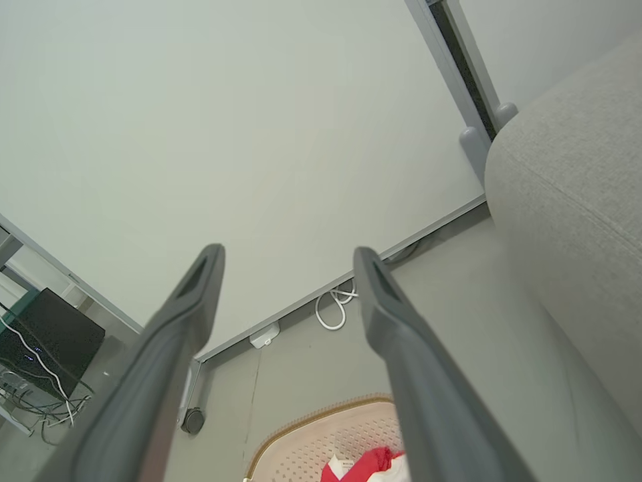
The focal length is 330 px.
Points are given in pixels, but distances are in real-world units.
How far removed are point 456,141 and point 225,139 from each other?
48.9cm

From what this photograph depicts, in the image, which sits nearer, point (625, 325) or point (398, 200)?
point (625, 325)

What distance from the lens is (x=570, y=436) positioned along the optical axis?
0.456 m

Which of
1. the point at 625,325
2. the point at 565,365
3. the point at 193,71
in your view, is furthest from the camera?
the point at 193,71

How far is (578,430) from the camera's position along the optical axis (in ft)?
1.492

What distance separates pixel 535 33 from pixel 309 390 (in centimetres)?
86.3

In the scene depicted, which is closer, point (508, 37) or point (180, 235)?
point (508, 37)

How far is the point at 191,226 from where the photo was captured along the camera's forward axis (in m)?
0.765

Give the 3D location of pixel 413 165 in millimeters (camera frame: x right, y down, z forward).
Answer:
(199, -166, 733)

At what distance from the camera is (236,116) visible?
64.6 cm

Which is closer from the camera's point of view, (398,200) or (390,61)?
(390,61)

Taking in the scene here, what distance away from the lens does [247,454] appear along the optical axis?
73.0 centimetres

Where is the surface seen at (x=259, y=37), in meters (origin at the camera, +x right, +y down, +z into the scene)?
(-0.112, -0.370, 0.581)

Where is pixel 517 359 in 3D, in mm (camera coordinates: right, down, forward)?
(328, 198, 569)

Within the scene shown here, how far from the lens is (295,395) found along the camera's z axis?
78.0cm

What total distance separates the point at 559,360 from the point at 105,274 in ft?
3.243

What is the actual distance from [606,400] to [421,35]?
64.6 cm

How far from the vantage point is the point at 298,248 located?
821mm

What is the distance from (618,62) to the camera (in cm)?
35.8

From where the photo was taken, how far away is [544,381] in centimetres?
52.3

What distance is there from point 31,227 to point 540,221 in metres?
1.007

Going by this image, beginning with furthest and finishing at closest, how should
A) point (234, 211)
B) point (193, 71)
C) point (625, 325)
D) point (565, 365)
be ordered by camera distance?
1. point (234, 211)
2. point (193, 71)
3. point (565, 365)
4. point (625, 325)

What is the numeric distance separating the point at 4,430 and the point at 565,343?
3034 millimetres
